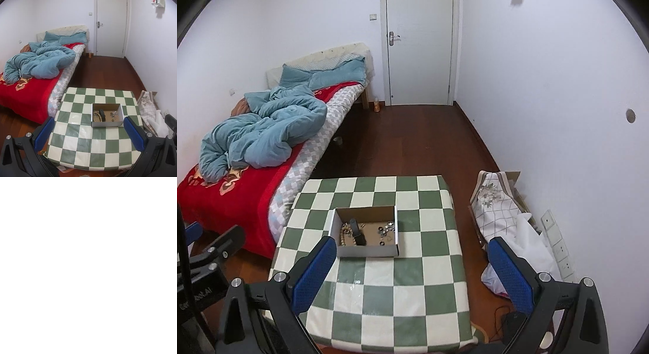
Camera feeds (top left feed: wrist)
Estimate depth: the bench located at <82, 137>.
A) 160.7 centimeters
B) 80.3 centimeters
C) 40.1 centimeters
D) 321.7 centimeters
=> C) 40.1 centimeters
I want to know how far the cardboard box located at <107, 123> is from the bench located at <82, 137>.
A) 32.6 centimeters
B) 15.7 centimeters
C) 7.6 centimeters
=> B) 15.7 centimeters
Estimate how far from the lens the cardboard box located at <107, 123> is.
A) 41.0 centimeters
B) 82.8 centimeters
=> A) 41.0 centimeters
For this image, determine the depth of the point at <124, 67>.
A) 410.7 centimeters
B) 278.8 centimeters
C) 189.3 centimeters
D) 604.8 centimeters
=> C) 189.3 centimeters
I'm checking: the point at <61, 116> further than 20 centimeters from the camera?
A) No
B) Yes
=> B) Yes
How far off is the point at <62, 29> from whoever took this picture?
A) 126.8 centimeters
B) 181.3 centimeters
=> B) 181.3 centimeters
